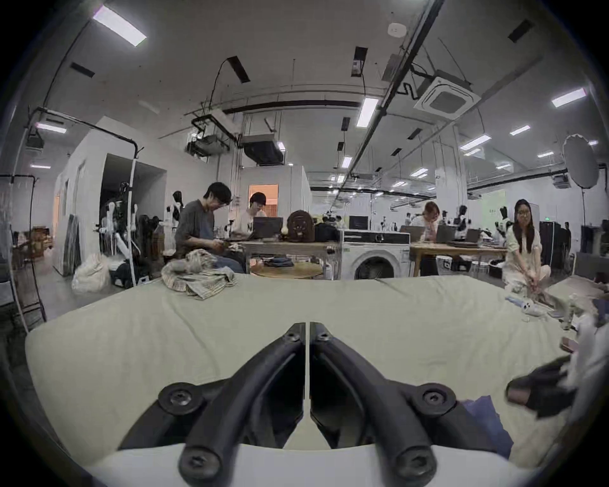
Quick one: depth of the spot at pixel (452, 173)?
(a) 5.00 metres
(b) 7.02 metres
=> a
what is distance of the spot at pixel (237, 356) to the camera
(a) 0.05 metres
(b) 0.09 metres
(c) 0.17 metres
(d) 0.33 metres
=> d
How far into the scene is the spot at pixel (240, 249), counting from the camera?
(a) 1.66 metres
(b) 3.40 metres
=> a
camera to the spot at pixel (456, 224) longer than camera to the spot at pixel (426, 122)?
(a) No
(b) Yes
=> a
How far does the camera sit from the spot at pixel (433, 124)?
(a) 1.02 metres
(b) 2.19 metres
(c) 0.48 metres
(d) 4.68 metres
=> d
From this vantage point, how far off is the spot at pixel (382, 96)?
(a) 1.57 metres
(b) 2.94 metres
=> b
